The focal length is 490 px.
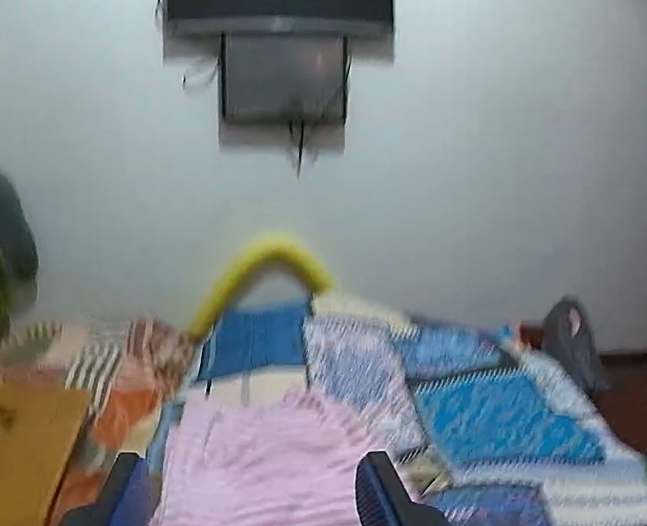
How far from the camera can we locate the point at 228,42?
4.654ft

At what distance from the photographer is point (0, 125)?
1.413 meters

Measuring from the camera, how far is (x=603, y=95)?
1.696 metres

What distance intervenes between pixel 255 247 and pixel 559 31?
1482mm

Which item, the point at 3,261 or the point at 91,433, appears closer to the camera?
the point at 91,433

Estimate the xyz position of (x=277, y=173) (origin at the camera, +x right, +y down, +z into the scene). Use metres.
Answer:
(-0.152, -0.305, 1.630)

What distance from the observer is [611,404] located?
172.8 centimetres

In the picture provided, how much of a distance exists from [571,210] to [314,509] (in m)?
1.796

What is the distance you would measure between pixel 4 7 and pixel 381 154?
146.8 cm

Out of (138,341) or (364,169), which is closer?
(138,341)

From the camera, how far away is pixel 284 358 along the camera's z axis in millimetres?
834

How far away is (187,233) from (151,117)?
1.396 ft

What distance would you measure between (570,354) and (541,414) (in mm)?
1180

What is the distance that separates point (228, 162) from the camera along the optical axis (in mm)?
1597

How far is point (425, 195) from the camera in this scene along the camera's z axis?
1.722m

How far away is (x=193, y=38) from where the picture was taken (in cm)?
146.2

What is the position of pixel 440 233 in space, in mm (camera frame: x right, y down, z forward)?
(437, -116, 1770)

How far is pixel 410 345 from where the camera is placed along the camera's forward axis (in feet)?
2.977

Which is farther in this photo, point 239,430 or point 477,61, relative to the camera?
point 477,61

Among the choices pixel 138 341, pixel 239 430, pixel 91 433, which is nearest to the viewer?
pixel 239 430

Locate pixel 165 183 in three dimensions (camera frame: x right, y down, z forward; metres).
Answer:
(-0.526, -0.283, 1.579)

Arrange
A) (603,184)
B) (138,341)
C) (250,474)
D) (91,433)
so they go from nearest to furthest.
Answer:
(250,474), (91,433), (138,341), (603,184)

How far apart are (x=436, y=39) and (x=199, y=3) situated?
2.634 ft
